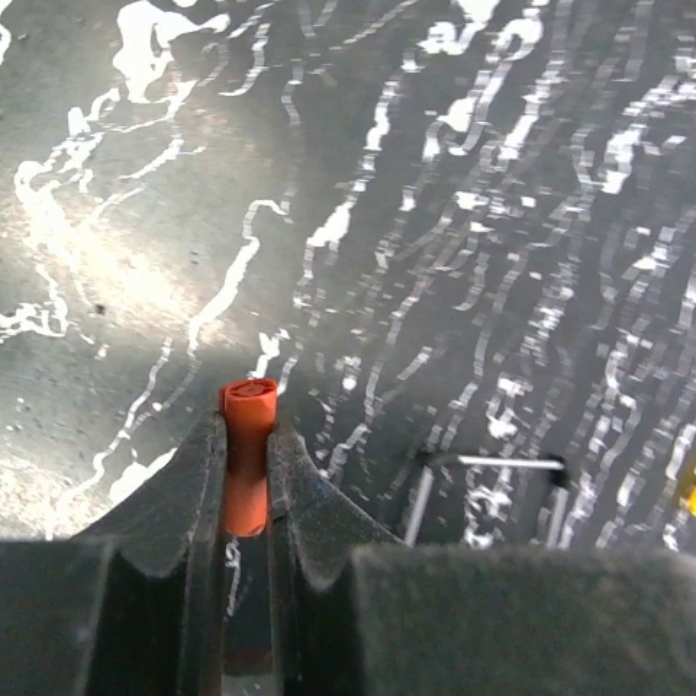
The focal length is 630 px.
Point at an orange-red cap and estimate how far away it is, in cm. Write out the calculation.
Location: (247, 450)
Opposite edges: (248, 380), (248, 537)
Size in the image = 537 − 380 = 157 px
True size ≈ 3.5 cm
Depth = focal length × true size / size in the image = 630 × 3.5 / 157 = 14.0 cm
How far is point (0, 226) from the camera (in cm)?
24.5
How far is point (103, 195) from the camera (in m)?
0.263
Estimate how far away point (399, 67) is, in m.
0.329
